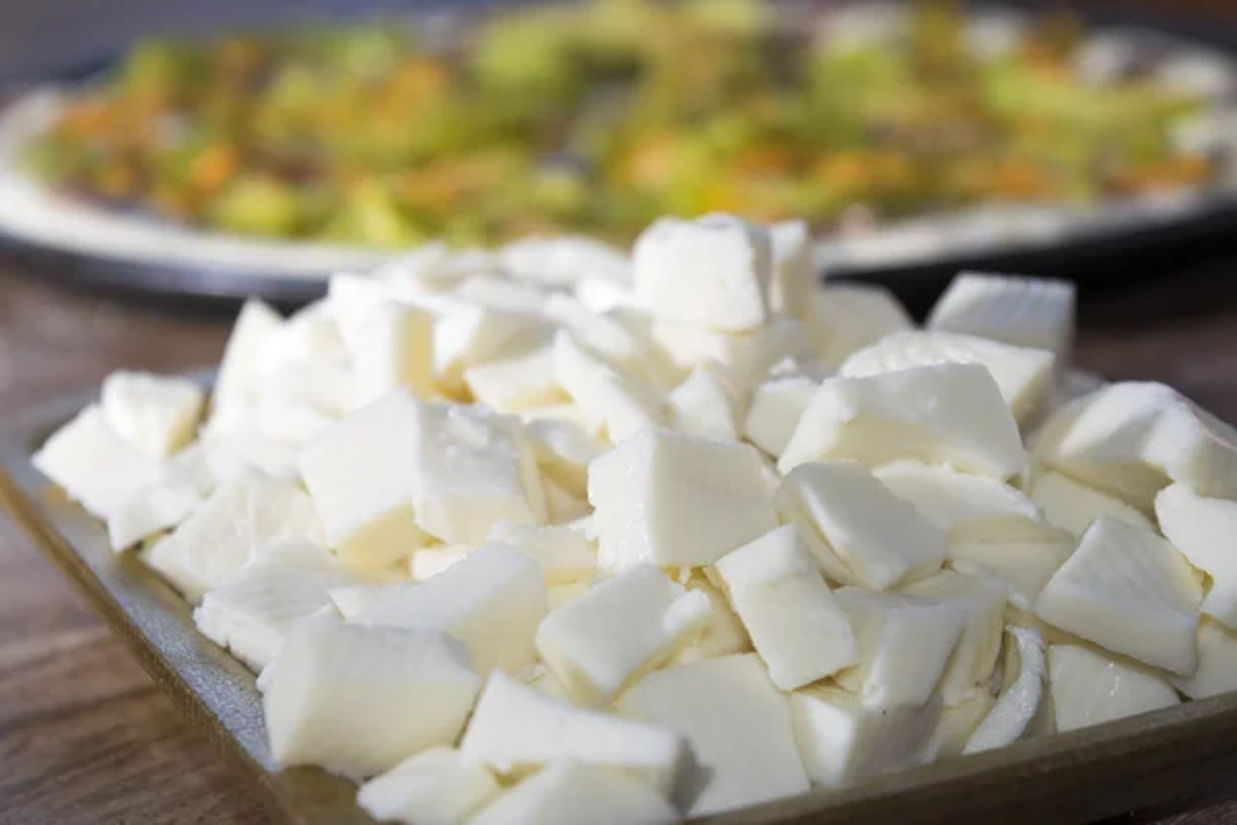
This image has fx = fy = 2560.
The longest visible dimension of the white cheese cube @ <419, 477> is 0.9 in.
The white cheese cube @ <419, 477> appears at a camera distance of 10.1 in.
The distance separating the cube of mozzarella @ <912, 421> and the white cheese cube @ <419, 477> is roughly 2.0 in.
